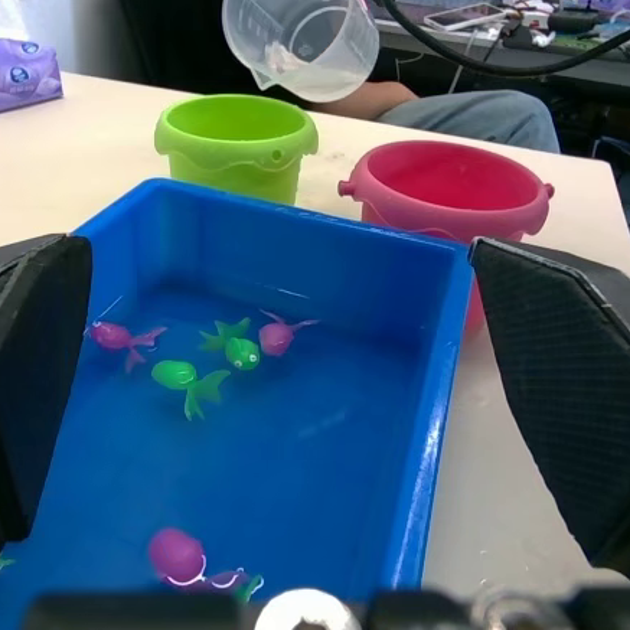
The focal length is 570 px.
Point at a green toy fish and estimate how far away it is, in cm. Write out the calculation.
Pixel: (244, 355)
Edge pixels: (202, 350), (252, 343)
Size in pixels = √((252 − 202)² + (350 − 343)²) = 50 px
Actual size ≈ 2.9 cm
Depth = focal length × actual size ÷ size in pixels = 570 × 2.9 ÷ 50 = 33.1 cm
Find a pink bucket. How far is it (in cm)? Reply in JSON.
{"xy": [462, 193], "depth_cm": 38.3}
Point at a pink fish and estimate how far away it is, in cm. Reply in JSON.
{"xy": [110, 335], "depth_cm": 30.5}
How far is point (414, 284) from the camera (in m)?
0.298
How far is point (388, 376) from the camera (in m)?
0.304
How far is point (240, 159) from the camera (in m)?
0.359
